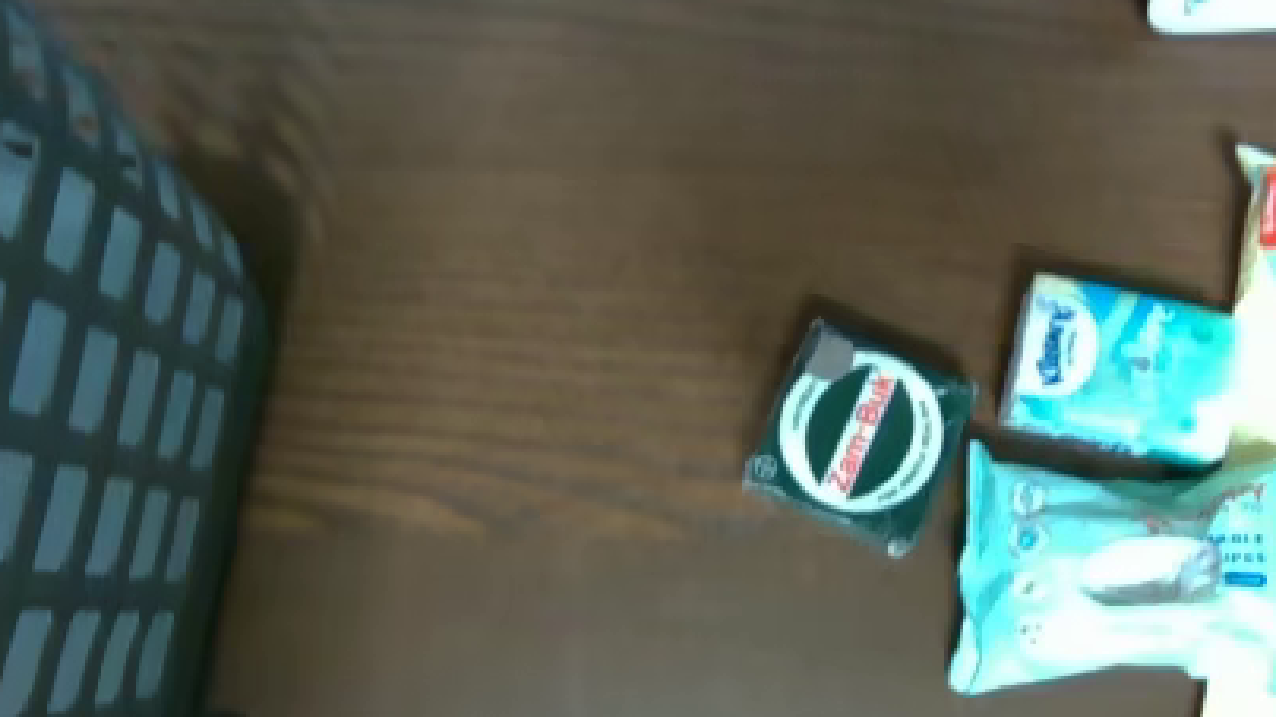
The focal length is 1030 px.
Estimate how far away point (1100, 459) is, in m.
0.367
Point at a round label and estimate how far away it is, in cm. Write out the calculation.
Location: (857, 424)
Opposite edges: (781, 432), (942, 432)
Size in pixels = 942 - 781 = 161 px
True size: about 5.5 cm
Distance from the camera = focal length * true size / size in pixels = 1030 * 5.5 / 161 = 35.2 cm
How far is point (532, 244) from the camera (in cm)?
39.5
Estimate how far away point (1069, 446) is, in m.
0.369
